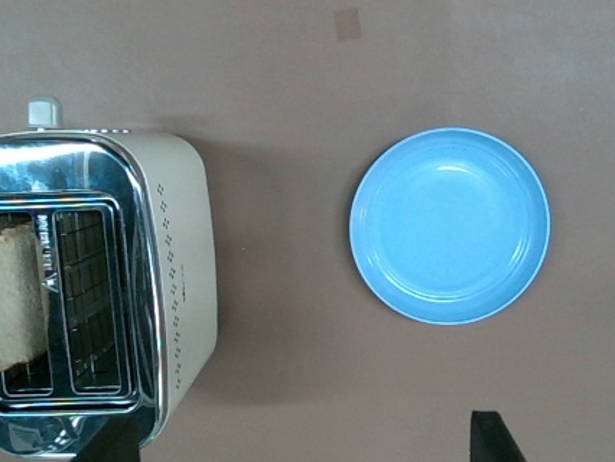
Q1. Tell me the distance from the viewpoint to pixel 374,295. (in cm)
A1. about 59.2 centimeters

Q2. depth check: pixel 145,121 vs pixel 12,137, which is farther
A2. pixel 145,121

Q3. Compare the depth of pixel 103,272 and pixel 384,420. Which is farther?
A3. pixel 384,420

Q4. Tell me the distance between pixel 374,295 and pixel 384,420. (in cm)
A4. about 14.3 centimeters

Q5. What's the range from the camera to pixel 475,299, in cm?
A5. about 57.0 centimeters

